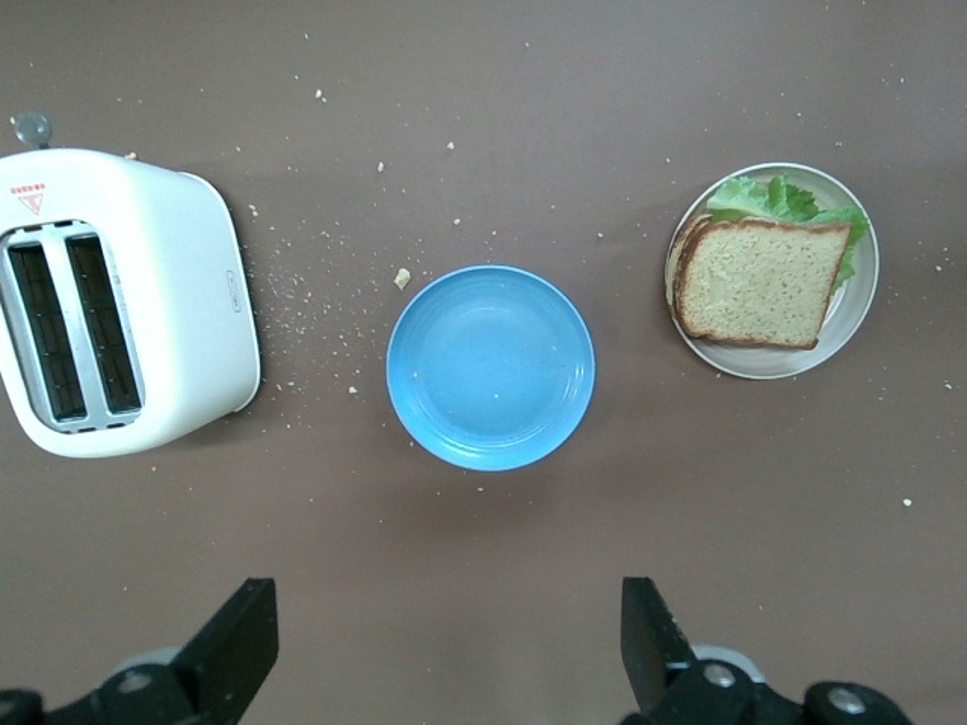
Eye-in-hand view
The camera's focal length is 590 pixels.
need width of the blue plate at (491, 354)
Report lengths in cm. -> approx. 19.7 centimetres
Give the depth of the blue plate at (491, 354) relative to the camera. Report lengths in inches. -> approx. 22.5 inches
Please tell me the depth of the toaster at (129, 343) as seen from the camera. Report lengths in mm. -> approx. 415 millimetres
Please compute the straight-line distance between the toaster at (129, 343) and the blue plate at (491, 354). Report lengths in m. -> approx. 0.303 metres
